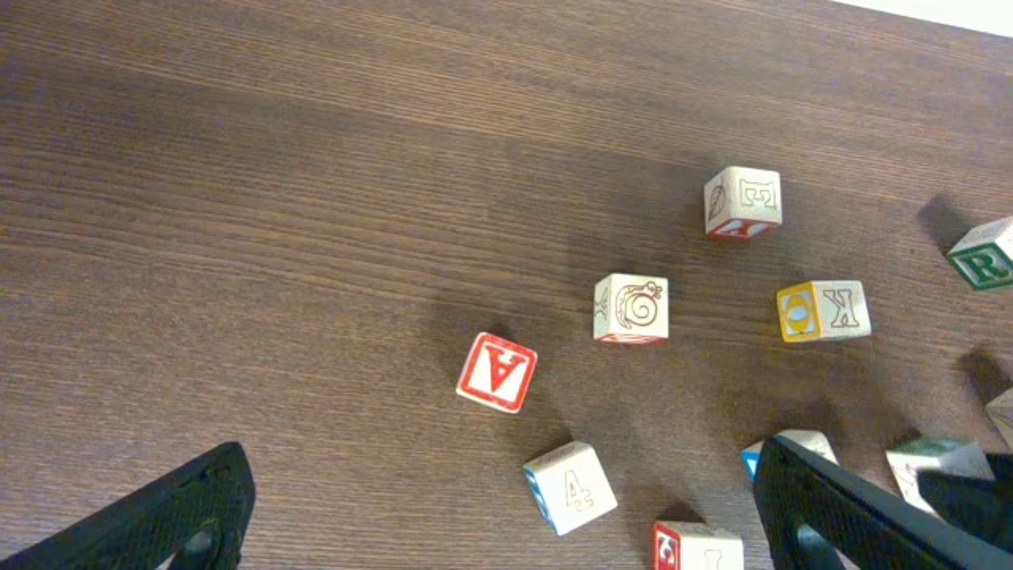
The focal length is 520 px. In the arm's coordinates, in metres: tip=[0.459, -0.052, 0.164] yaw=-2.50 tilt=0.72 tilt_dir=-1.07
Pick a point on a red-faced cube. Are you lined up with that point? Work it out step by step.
Red-faced cube: pixel (494, 380)
Spot straight below the gripper: (459, 438)
Error right in the image ≈ 0.014 m
Error up in the image ≈ 0.027 m
Image right, in the arm's axes = (cos(yaw), sin(yaw)) = (cos(-2.50), sin(-2.50)) = (-0.801, -0.598)
Image up, in the arm's axes = (-sin(yaw), cos(yaw)) = (0.598, -0.801)
Move = error right × image right + error up × image up = 0.014 × (-0.801, -0.598) + 0.027 × (0.598, -0.801) = (0.005, -0.030) m
Target = tip + move = (0.459, -0.052) + (0.005, -0.030) = (0.464, -0.082) m
Length of the move = √(0.005² + (-0.030)²) = 0.030 m
Lined up (within 0.02 m)? 0.030 ≥ 0.02, so no
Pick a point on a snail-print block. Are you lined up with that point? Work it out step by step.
Snail-print block: pixel (630, 295)
Spot straight below the gripper: (459, 438)
Error right in the image ≈ 0.082 m
Error up in the image ≈ 0.071 m
Image right, in the arm's axes = (cos(yaw), sin(yaw)) = (cos(-2.50), sin(-2.50)) = (-0.801, -0.598)
Image up, in the arm's axes = (-sin(yaw), cos(yaw)) = (0.598, -0.801)
Move = error right × image right + error up × image up = 0.082 × (-0.801, -0.598) + 0.071 × (0.598, -0.801) = (-0.023, -0.106) m
Target = tip + move = (0.459, -0.052) + (-0.023, -0.106) = (0.436, -0.158) m
Length of the move = √((-0.023)² + (-0.106)²) = 0.108 m
Lined up (within 0.02 m)? 0.108 ≥ 0.02, so no
